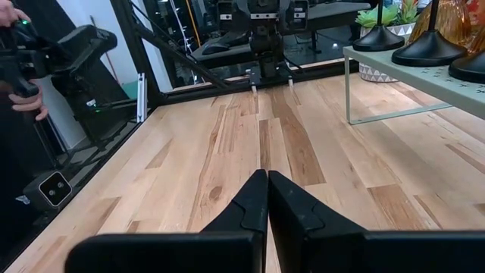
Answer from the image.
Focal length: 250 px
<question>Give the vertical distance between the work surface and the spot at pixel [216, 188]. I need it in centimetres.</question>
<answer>0.0 cm</answer>
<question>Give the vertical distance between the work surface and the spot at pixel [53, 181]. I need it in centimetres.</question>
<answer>4.5 cm</answer>
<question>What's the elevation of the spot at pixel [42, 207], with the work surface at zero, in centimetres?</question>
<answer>2.1 cm</answer>
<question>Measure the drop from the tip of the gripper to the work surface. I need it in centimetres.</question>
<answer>16.0 cm</answer>
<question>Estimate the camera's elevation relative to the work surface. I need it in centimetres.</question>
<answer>22.9 cm</answer>
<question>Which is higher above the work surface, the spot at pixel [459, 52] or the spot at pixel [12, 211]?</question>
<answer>the spot at pixel [459, 52]</answer>
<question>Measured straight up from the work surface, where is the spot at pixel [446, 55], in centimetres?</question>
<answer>14.8 cm</answer>
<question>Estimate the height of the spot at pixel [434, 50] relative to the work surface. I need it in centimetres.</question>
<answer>15.3 cm</answer>
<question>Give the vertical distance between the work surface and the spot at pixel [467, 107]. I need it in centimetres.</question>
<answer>13.1 cm</answer>
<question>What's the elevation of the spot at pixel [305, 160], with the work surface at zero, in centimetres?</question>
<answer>0.0 cm</answer>
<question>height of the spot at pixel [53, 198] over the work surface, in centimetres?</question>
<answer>2.6 cm</answer>
